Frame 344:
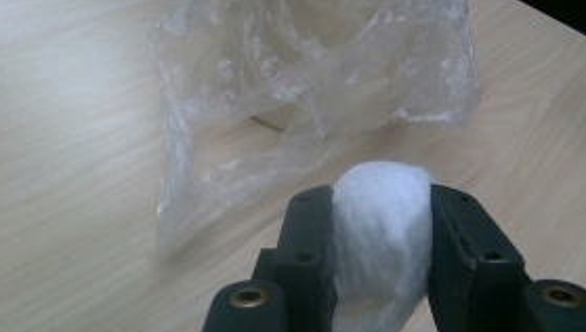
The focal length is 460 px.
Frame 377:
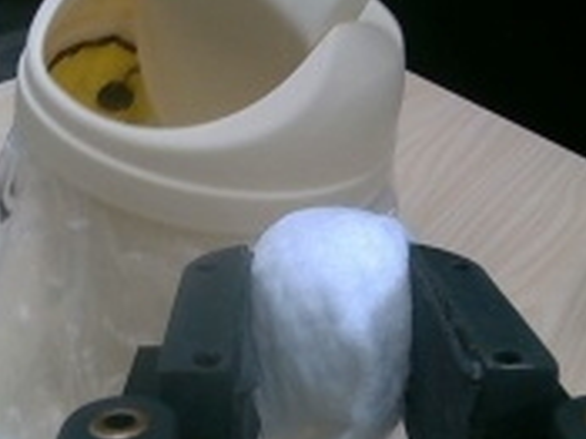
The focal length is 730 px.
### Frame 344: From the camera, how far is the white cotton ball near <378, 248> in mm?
91 mm, roughly.

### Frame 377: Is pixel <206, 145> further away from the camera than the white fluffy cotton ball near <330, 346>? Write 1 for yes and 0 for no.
1

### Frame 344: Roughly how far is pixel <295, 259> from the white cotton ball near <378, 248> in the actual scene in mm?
I get 23 mm.

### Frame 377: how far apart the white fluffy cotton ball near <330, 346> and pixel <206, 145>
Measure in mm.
Straight line: 123 mm.

